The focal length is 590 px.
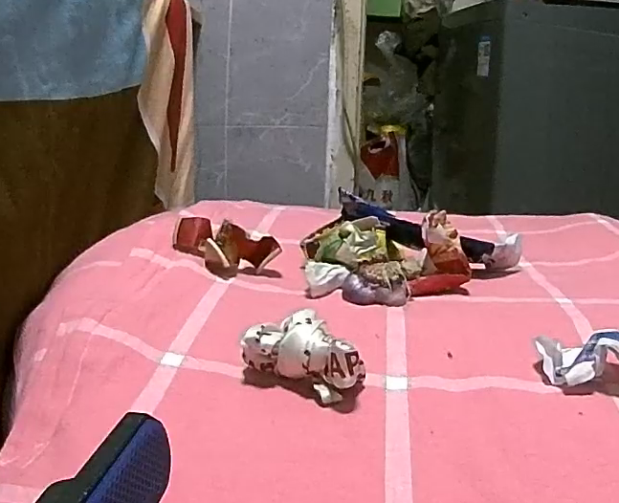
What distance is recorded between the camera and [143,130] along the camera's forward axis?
59.2 centimetres

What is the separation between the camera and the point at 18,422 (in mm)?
233

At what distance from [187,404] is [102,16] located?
1.071 feet

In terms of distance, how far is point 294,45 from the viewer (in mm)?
854

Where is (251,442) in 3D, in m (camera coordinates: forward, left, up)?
(0.220, 0.024, -0.074)

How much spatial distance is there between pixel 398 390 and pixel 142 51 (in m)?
0.438

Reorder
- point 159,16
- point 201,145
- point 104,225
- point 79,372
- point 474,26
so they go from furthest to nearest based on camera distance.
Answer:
1. point 474,26
2. point 201,145
3. point 159,16
4. point 104,225
5. point 79,372

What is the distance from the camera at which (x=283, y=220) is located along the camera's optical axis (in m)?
0.520

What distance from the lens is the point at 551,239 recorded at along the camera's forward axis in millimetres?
503

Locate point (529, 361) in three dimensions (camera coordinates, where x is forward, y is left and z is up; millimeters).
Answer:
(270, -107, -55)

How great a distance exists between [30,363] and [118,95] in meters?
0.297

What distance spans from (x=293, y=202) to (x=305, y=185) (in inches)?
1.27

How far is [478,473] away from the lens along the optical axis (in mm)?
198

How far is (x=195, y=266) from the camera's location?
0.375 meters

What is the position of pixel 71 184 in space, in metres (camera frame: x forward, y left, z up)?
(0.416, 0.181, 0.050)

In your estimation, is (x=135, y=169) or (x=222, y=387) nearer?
(x=222, y=387)

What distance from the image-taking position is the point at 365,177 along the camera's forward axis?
180.8cm

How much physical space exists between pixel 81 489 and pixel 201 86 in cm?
84.0

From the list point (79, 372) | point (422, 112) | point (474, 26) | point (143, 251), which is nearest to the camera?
point (79, 372)

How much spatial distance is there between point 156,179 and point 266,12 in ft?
1.171

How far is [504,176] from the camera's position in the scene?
126.1 centimetres

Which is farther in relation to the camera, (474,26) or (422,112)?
(422,112)

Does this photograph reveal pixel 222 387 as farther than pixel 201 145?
No
